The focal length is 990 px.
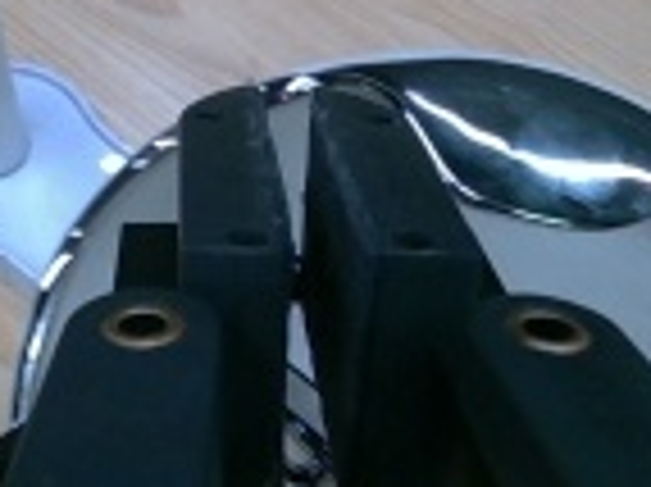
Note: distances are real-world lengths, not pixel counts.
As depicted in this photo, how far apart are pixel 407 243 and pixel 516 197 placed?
0.064 meters

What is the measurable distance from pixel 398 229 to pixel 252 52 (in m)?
0.225

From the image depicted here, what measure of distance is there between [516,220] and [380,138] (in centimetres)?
4.8

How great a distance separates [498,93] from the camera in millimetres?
147

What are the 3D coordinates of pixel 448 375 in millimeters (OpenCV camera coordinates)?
(9, 10, 80)

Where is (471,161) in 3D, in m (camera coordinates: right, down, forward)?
(0.020, -0.012, 0.144)

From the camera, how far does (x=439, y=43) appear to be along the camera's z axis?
1.004ft

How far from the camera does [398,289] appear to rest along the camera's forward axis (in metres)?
0.079

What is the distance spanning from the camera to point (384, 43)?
0.994 feet

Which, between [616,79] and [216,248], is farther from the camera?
[616,79]

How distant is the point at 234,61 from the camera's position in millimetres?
295

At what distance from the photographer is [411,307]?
0.080 metres

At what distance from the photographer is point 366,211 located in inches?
3.34

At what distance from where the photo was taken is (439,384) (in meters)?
0.082

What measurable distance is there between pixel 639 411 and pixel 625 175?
8.1 centimetres

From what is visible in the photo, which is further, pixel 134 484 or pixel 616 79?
pixel 616 79

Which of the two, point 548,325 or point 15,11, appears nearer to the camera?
point 548,325

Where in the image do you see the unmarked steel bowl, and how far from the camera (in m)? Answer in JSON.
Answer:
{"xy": [580, 161], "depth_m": 0.143}
